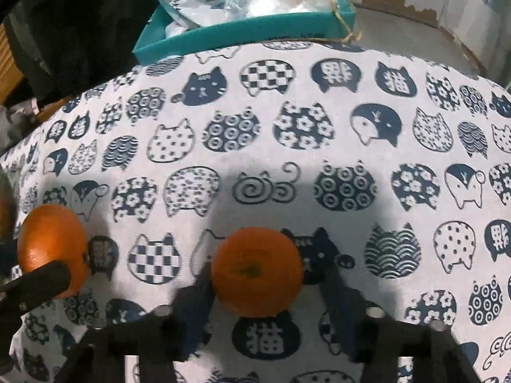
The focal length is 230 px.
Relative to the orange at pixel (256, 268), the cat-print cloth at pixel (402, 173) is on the right in the image.
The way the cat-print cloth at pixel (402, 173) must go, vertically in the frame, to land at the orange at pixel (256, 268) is down.
